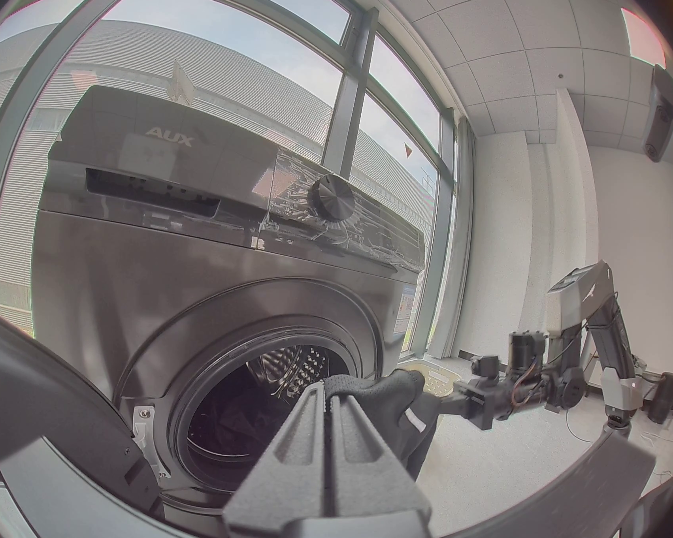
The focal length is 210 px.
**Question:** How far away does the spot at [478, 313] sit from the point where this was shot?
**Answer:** 79.2in

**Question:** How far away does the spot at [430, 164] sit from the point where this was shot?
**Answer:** 74.2in

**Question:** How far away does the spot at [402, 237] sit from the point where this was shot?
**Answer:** 14.7in

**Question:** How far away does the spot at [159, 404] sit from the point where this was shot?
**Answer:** 5.6in

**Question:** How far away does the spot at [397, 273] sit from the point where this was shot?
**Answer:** 14.7in

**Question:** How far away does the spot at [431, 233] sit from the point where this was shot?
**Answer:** 79.7in

